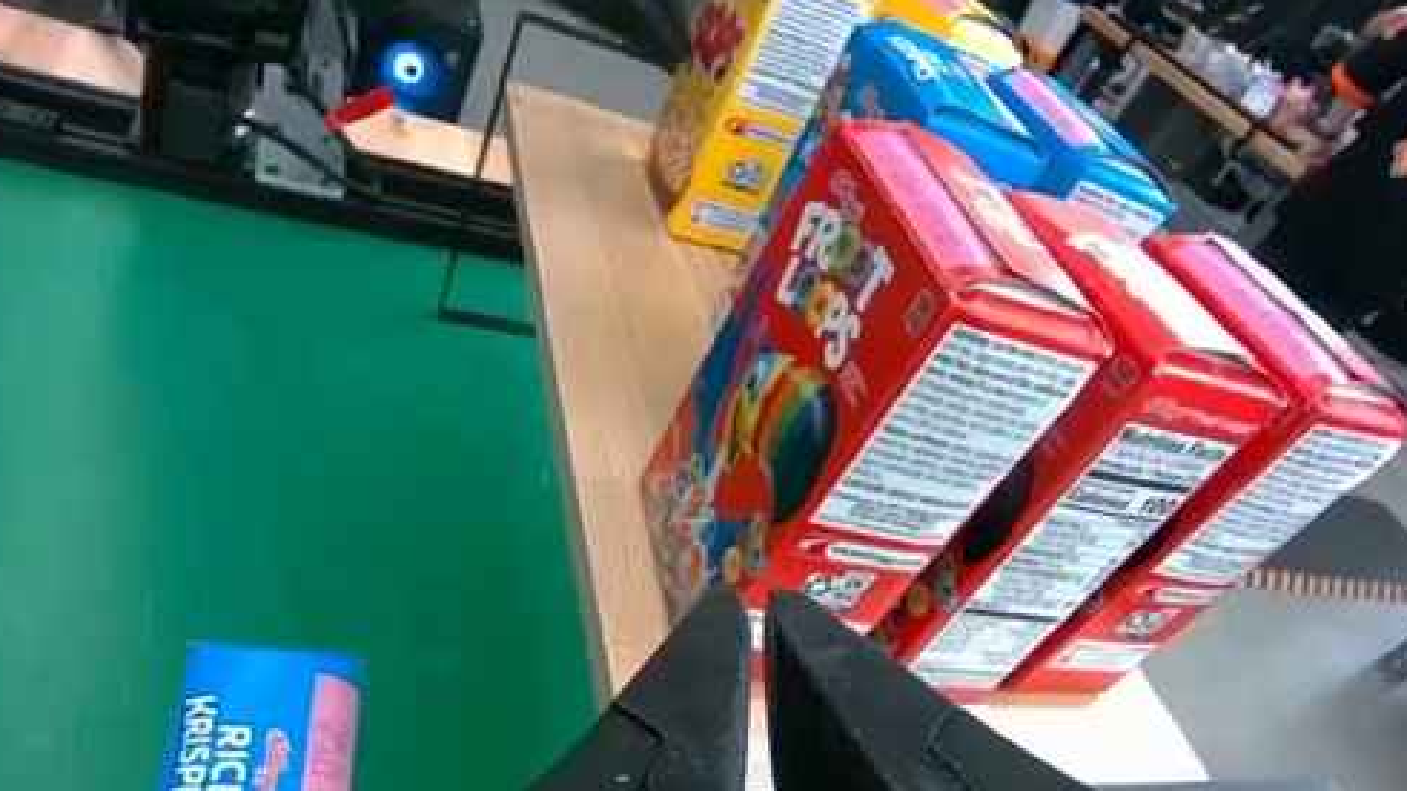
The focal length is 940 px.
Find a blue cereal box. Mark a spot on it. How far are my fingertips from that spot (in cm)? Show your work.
Where the fingertips would meet: pixel (772, 646), depth ≈ 10.9 cm
Blue cereal box: pixel (267, 720), depth ≈ 21.0 cm
Ahead = object depth - fingertip depth = 21.0 - 10.9 = 10.1 cm
Right of the fingertips ≈ -10.4 cm
Down from the fingertips ≈ 3.4 cm
Total distance = √(ahead² + right² + down²) = √(10.1² + (-10.4)² + 3.4²) = 14.9 cm
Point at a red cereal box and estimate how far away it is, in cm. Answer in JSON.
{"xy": [1179, 402], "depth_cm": 19.2}
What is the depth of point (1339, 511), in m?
2.948
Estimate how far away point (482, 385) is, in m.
0.521
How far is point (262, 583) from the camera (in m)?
0.378
